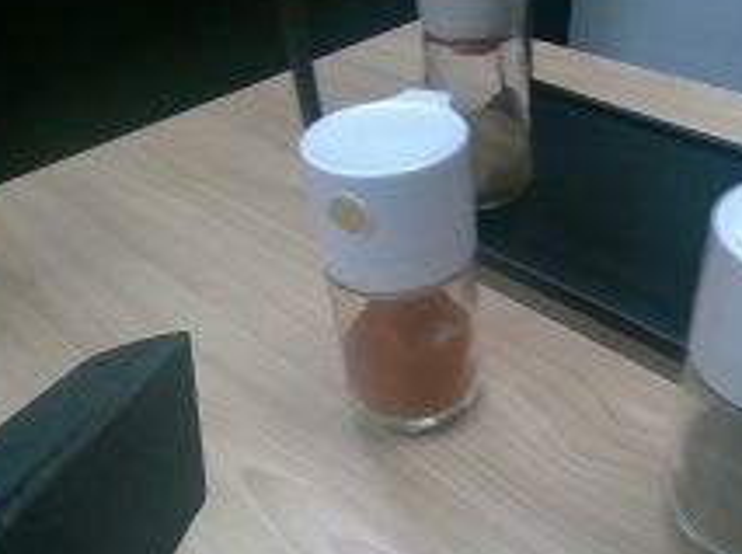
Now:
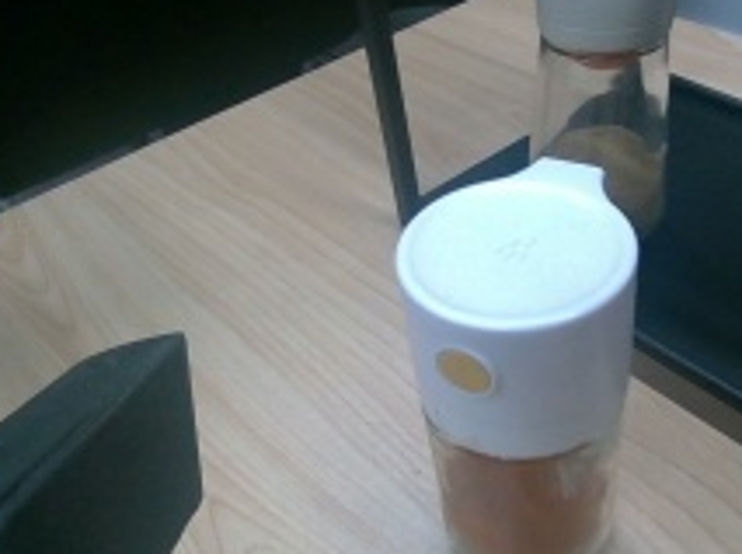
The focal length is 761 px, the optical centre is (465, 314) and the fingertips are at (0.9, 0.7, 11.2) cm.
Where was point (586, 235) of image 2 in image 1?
[436, 127]
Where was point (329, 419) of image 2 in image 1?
[256, 335]
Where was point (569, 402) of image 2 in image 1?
[429, 237]
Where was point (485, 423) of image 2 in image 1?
[365, 260]
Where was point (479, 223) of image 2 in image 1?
[360, 126]
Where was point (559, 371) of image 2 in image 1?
[417, 209]
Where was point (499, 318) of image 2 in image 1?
[371, 170]
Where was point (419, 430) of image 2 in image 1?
[331, 335]
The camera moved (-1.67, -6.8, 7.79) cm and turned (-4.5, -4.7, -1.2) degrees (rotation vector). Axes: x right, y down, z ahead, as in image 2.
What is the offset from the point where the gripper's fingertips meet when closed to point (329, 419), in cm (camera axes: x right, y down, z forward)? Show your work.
Same point in image 1: (256, 335)
Lens distortion: small
With the camera's turn undone = (256, 335) rotated by (4.5, 4.7, 1.2) degrees = (322, 272)
Shift in y = 272 - 419 = -147 px
Pixels from centre = 272 - 314 = -42 px
Depth = (focal length * move down - pixels from centre * move ahead) / shift = (761 * (-6.8) - (-42) * 7.79) / (-147) = (-5174.8 - (-327.18)) / (-147) = -4847.62 / (-147) = 33.0 cm
Right of the camera = (x - centre x) * depth / focal length = (329 - 465) * 33.0 / 761 = -5.9 cm
Down from the camera = (y - centre y) * depth / focal length = (419 - 314) * 33.0 / 761 = 4.6 cm
Offset = (right, down, depth) - fingertips = (-5.9, 4.6, 33.0) - (0.9, 0.7, 11.2) = (-6.8, 3.9, 21.8) cm
Between the fingers? no
